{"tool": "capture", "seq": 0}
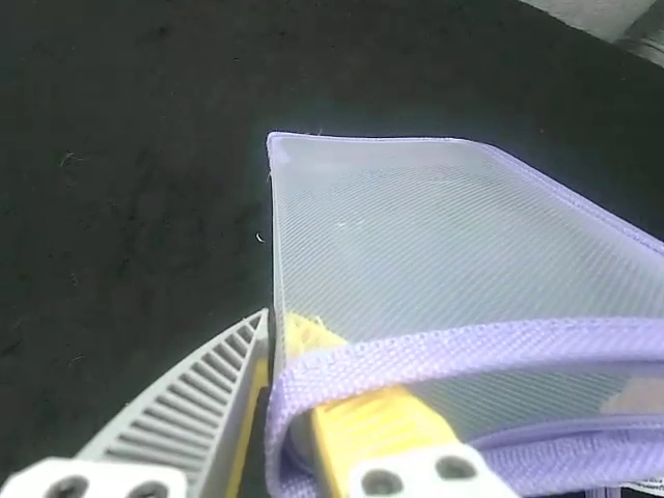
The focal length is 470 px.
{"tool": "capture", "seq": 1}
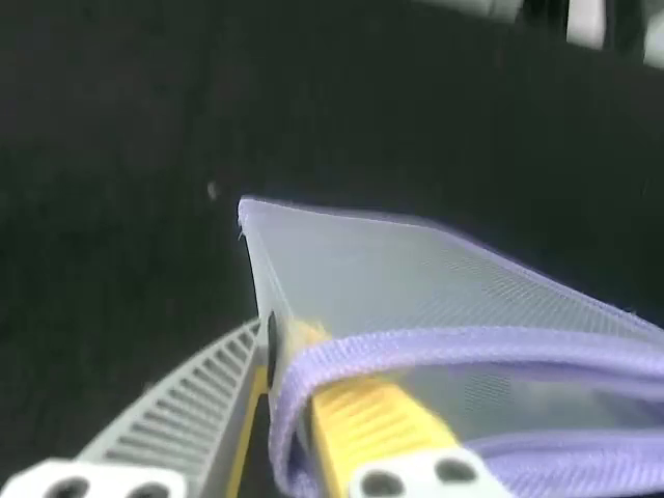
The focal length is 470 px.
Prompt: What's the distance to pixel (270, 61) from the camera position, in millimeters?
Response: 314

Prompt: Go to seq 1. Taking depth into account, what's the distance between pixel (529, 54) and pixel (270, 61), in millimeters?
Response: 184

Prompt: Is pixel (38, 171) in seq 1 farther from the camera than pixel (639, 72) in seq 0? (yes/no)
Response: no

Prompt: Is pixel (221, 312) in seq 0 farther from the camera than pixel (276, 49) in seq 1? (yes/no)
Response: no

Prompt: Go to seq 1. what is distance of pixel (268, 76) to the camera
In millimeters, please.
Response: 312

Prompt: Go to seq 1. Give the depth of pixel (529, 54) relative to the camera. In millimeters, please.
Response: 336

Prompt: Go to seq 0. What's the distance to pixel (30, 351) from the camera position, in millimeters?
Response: 269

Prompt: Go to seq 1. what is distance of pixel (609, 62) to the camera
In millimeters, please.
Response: 342

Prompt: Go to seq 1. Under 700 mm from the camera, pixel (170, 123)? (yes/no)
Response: yes

